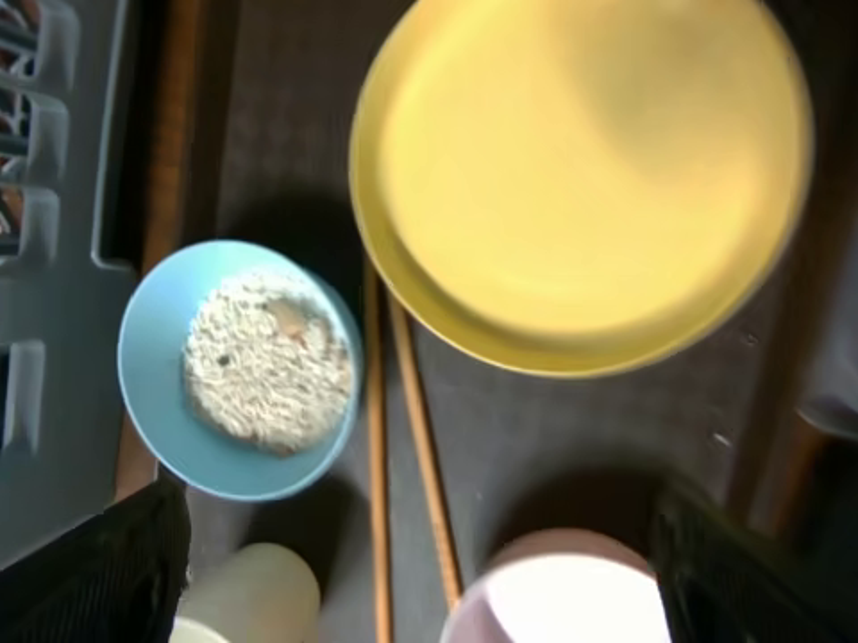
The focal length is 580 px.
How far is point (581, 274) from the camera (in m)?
0.265
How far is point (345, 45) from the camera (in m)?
0.279
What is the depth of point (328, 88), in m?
0.284
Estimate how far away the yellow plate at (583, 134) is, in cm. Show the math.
True span: about 19.2 cm
Opposite edges: (353, 188), (805, 188)
Apparent span = 805 - 353 = 452 px
Distance from the camera = focal length * true span / apparent span = 580 * 19.2 / 452 = 24.6 cm
